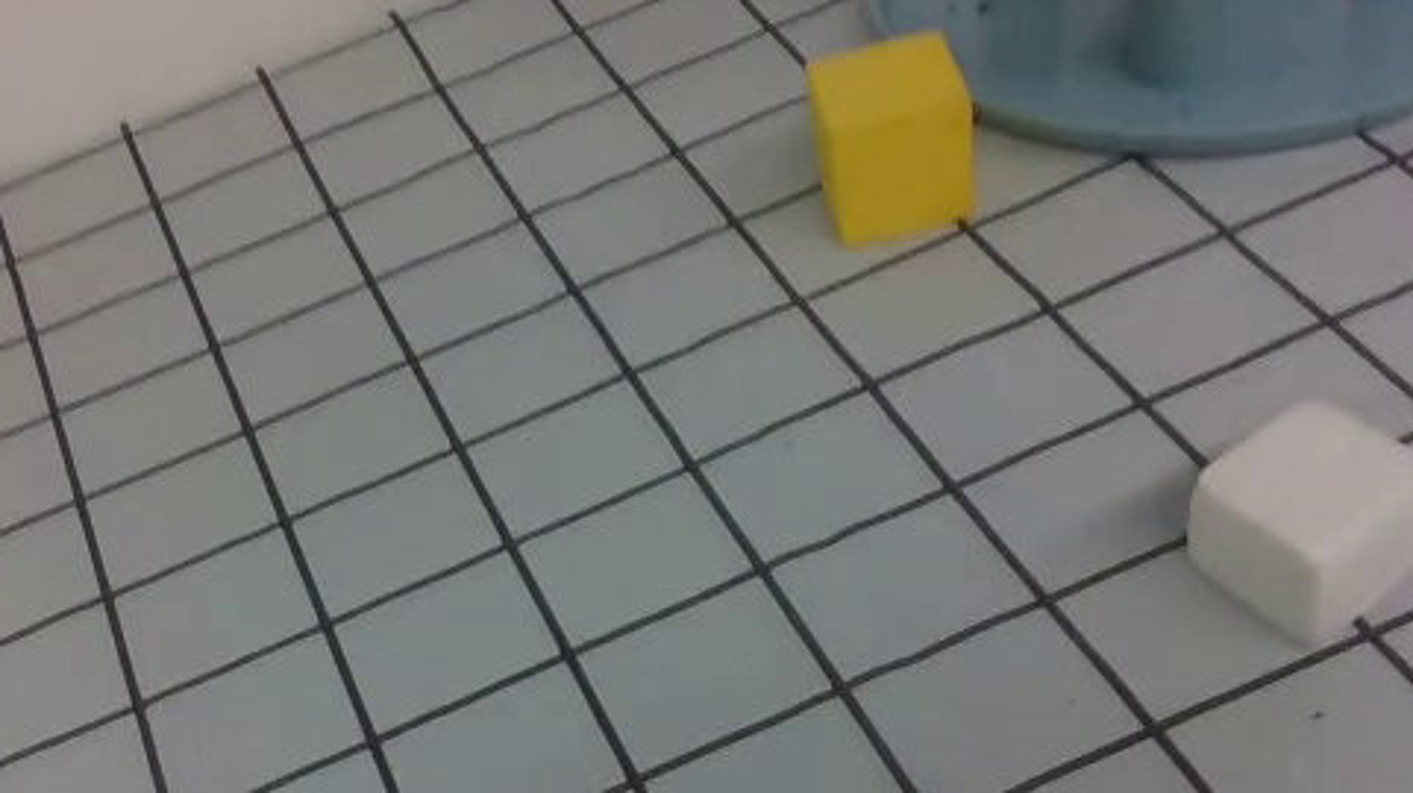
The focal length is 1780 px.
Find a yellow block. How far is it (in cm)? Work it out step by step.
Pixel: (888, 101)
Endpoints: (879, 46), (913, 231)
Apparent size = sqrt((913 - 879)^2 + (231 - 46)^2) = 188 px
Real size ≈ 5.1 cm
Depth = focal length * real size / apparent size = 1780 * 5.1 / 188 = 48.3 cm
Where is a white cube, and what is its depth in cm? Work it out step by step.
Pixel: (1314, 518)
Endpoints: (1227, 453), (1402, 577)
Apparent size = sqrt((1402 - 1227)^2 + (577 - 453)^2) = 214 px
Real size ≈ 4.5 cm
Depth = focal length * real size / apparent size = 1780 * 4.5 / 214 = 37.4 cm
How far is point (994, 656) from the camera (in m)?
0.404
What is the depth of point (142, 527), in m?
0.499
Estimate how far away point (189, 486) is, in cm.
50.6
